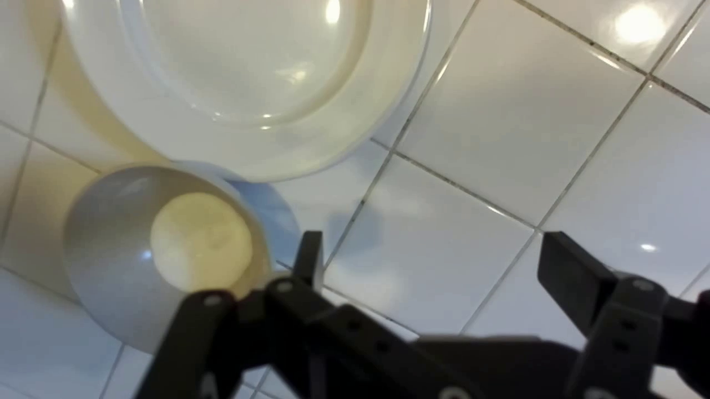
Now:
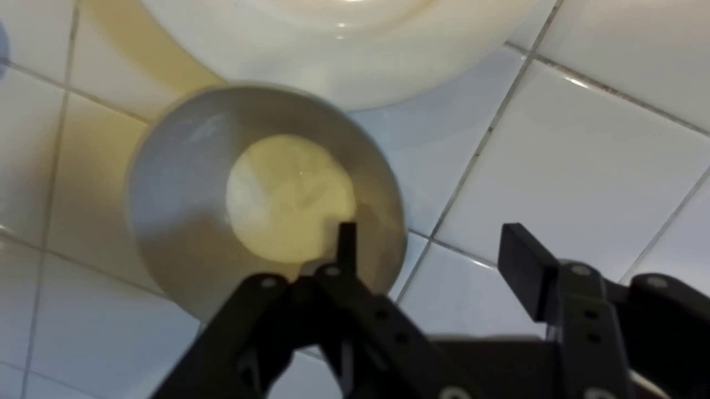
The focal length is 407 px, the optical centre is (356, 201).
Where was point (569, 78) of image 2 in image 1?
[420, 170]
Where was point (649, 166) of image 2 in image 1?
[481, 240]
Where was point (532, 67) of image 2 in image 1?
[393, 159]
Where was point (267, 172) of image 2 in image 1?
[187, 219]
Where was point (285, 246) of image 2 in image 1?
[199, 279]
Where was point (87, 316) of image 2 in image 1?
[27, 324]
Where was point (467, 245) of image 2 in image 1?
[346, 289]
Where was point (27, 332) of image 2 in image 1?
out of view
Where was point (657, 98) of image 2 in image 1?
[483, 191]
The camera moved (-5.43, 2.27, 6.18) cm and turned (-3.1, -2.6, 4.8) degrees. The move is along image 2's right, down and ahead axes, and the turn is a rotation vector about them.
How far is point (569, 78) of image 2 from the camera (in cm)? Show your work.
In image 1: (420, 170)
Lens distortion: small
Without the rotation = (420, 170) rotated by (3.1, 2.6, -4.8) degrees = (436, 141)
Disparity in x = 436 - 569 = -133 px
Pixels from centre = 436 - 356 = 80 px
Depth = (focal length * move right - pixels from centre * move ahead) / disparity = (407 * (-5.43) - 80 * 6.18) / (-133) = (-2210.01 - 494.4) / (-133) = -2704.41 / (-133) = 20.3 cm
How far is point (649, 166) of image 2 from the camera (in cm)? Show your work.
In image 1: (481, 240)
Lens distortion: small
Without the rotation = (481, 240) rotated by (3.1, 2.6, -4.8) degrees = (503, 207)
Disparity in x = 503 - 649 = -146 px
Pixels from centre = 503 - 356 = 147 px
Depth = (focal length * move right - pixels from centre * move ahead) / disparity = (407 * (-5.43) - 147 * 6.18) / (-146) = (-2210.01 - 908.46) / (-146) = -3118.47 / (-146) = 21.4 cm
